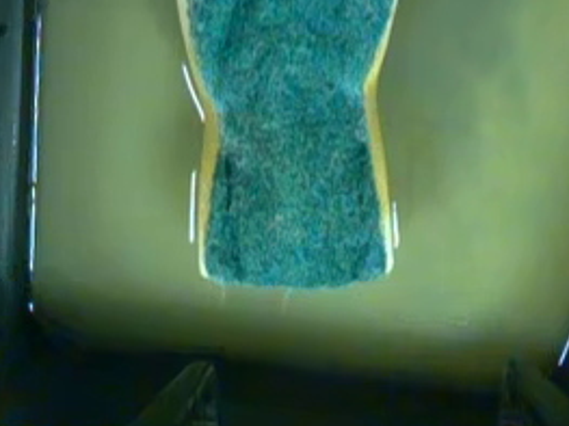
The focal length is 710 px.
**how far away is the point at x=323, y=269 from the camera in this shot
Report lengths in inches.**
7.4

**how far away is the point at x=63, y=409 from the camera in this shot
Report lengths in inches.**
8.4

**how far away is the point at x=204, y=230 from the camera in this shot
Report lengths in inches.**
7.5

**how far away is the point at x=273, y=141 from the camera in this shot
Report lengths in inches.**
6.9

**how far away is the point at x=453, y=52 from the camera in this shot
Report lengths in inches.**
7.3

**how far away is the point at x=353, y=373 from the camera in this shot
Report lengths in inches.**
9.3

